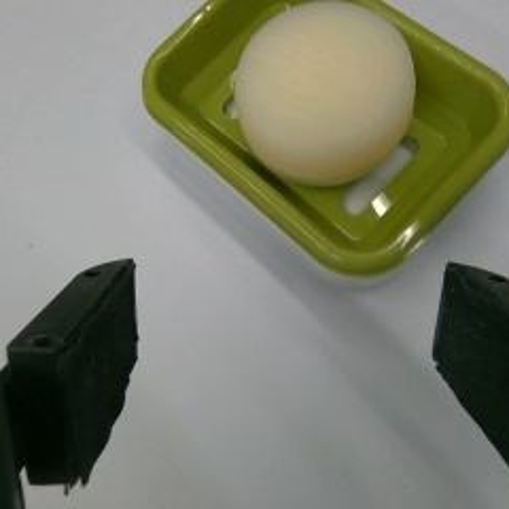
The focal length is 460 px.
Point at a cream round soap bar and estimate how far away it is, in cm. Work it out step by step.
Position in the image: (325, 85)
Endpoints: (234, 93), (414, 93)
Size in pixels = 414 − 234 = 180 px
True size ≈ 6.4 cm
Distance = focal length × true size ÷ size in pixels = 460 × 6.4 ÷ 180 = 16.4 cm
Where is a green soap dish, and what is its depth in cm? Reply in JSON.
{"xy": [467, 115], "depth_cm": 17.7}
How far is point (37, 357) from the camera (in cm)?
6.4
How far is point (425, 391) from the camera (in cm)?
17.0
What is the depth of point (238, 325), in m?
0.188
